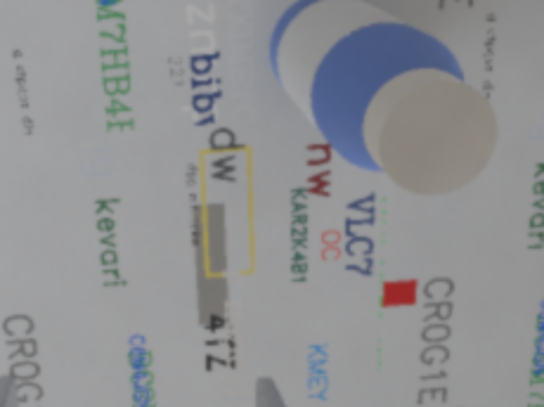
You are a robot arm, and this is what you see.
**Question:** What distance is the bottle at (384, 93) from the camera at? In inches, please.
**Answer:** 8.0 in.

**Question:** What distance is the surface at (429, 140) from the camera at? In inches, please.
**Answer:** 7.9 in.

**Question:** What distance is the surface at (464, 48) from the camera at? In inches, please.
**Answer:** 12.2 in.

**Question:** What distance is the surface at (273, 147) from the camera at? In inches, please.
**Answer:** 12.2 in.

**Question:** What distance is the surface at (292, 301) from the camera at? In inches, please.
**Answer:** 13.4 in.

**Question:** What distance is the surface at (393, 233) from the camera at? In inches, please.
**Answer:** 13.2 in.

